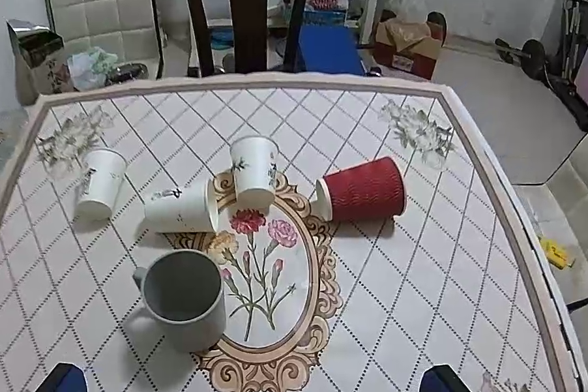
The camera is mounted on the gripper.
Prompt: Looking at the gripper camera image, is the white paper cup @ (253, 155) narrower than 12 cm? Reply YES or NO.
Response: YES

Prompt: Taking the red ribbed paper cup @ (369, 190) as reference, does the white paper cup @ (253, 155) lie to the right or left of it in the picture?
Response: left

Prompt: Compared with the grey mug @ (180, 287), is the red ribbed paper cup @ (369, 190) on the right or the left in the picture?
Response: right

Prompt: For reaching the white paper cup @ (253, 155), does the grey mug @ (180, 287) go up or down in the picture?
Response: up

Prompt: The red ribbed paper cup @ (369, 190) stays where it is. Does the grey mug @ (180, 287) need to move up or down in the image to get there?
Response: up

